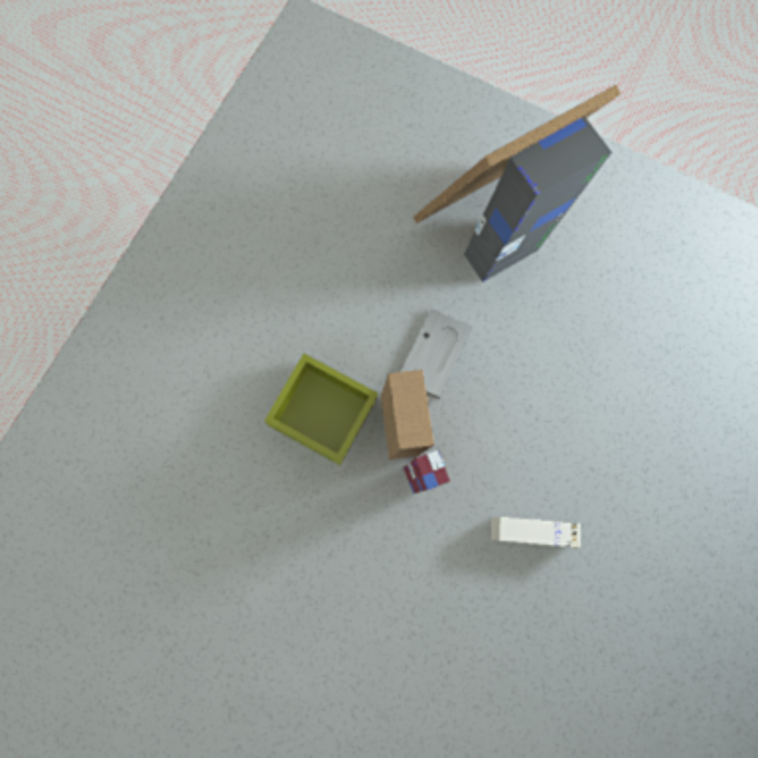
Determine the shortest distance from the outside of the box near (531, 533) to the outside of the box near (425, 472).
7.2 cm
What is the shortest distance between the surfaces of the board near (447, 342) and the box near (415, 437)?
0.7 cm
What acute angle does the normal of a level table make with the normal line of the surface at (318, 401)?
0 degrees
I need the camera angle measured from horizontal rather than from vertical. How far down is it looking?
77 degrees
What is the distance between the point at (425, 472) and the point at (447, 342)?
19.5 cm
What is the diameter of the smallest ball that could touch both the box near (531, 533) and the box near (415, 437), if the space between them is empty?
10.3 cm
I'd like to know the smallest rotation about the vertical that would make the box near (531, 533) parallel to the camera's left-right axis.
4 degrees
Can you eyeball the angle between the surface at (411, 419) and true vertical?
90 degrees
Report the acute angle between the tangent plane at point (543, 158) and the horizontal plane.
0 degrees
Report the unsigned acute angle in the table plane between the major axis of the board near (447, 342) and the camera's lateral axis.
65 degrees
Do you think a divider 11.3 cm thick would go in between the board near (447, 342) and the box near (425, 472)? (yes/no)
no
